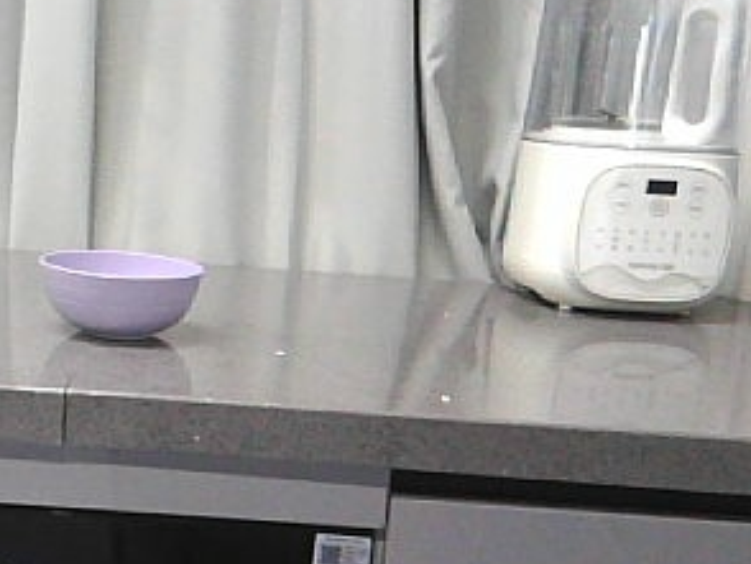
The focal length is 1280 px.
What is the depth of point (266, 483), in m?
0.890
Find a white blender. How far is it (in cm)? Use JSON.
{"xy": [627, 154], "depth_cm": 124.8}
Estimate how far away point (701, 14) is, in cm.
125.1
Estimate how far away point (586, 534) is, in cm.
88.8
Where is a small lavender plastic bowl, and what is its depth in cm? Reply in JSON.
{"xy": [116, 294], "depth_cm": 98.3}
